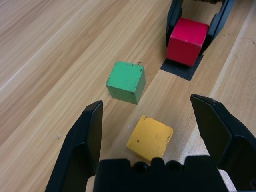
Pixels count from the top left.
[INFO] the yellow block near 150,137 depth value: 7 inches
